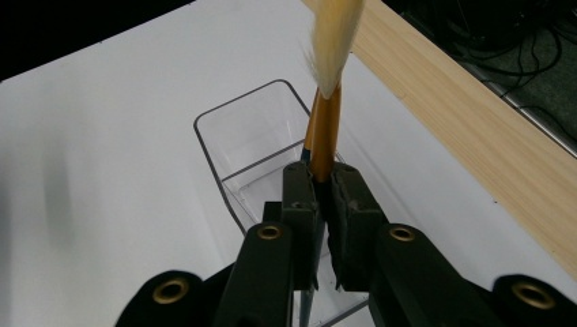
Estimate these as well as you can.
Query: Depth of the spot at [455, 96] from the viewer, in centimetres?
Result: 31.8 cm
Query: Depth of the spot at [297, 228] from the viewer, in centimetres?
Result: 7.6 cm
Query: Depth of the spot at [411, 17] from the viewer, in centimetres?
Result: 141.1 cm
